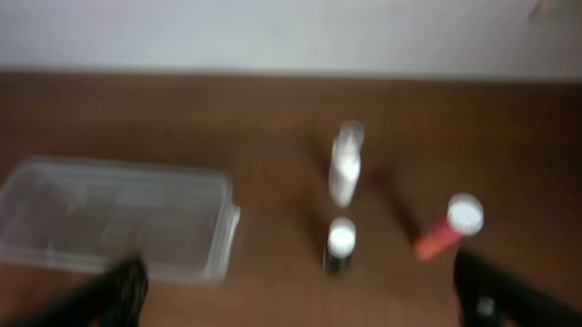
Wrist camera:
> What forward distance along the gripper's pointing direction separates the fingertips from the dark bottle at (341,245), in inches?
The approach-axis offset between the TCP and the dark bottle at (341,245) is 7.3 in.
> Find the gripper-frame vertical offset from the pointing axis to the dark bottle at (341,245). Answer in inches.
The gripper's vertical error to the dark bottle at (341,245), expressed in its own frame, is 5.8 in down.
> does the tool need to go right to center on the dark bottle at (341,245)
Yes.
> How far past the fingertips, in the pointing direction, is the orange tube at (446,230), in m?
Ignoring sideways offset, the orange tube at (446,230) is ahead of the fingertips along the approach axis by 0.199 m.
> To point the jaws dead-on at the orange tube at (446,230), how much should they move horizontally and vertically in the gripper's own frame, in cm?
To line the gripper up with the orange tube at (446,230) in its own frame, it should move 17.6 cm right and 13.6 cm down.
